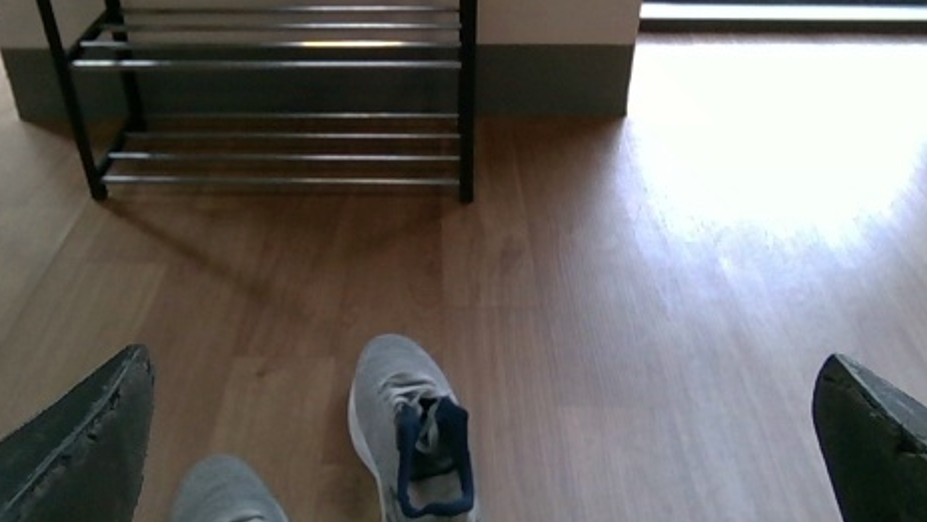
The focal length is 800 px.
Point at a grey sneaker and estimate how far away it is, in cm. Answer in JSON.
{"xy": [408, 425], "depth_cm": 60.5}
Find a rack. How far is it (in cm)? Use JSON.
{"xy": [400, 145], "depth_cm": 120.7}
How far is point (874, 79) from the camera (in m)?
1.404
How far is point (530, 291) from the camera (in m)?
0.909
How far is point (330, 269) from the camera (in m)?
0.942
